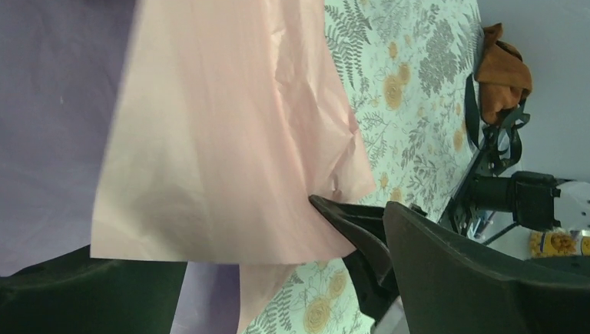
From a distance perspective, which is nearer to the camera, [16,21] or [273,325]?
[16,21]

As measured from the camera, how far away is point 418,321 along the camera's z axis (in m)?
0.108

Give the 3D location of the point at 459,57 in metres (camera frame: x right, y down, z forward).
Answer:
(0.293, -0.195, 0.580)

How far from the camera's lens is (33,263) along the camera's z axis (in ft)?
0.619

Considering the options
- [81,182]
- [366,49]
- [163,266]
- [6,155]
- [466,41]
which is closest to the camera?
[163,266]

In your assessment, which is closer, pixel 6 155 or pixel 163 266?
pixel 163 266

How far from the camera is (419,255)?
10.7 cm

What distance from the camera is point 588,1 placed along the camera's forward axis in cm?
57.8

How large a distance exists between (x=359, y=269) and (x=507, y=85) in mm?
567

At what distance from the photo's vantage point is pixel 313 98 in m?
0.297

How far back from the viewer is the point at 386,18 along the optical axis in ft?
1.388

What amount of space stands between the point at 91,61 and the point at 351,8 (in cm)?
28.2

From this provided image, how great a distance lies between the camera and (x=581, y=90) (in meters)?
0.669

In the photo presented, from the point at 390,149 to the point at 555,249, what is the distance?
715mm

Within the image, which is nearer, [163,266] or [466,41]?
[163,266]

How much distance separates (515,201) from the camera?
1.789ft

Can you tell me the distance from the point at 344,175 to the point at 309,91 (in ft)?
0.319

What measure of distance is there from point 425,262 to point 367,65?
33.7 cm

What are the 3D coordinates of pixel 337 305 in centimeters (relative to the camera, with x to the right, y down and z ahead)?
(4.8, 15.6, 37.1)

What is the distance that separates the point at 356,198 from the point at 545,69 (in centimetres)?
60.8

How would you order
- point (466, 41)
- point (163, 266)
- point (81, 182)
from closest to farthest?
point (163, 266) < point (81, 182) < point (466, 41)

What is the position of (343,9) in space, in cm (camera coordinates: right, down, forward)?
(5.5, -17.6, 36.7)

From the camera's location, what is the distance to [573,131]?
2.396 ft
